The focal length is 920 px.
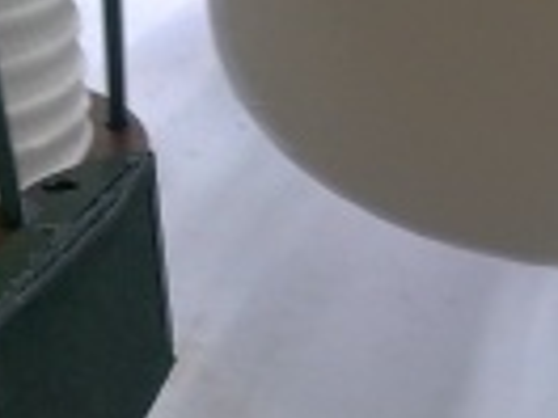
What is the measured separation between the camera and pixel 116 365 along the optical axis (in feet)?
0.320

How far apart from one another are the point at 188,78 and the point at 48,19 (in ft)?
0.398

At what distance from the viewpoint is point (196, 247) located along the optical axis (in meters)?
0.301

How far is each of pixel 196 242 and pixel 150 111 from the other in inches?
3.51

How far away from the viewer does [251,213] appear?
12.51 inches

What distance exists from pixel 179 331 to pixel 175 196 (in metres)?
0.070

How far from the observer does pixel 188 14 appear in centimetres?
46.0

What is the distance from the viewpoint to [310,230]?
0.310 m

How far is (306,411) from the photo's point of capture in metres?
0.241

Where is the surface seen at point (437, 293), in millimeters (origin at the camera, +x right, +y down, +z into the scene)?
(50, 26, 282)

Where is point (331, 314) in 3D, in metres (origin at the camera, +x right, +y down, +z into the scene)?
(0.016, 0.031, 0.273)

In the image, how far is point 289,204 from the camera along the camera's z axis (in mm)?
321

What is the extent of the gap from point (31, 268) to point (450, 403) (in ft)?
0.587

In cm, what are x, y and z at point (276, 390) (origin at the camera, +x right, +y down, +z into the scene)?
(0.0, 4.8, 24.8)

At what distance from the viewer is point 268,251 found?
299mm

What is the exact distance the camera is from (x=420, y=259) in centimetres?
29.6
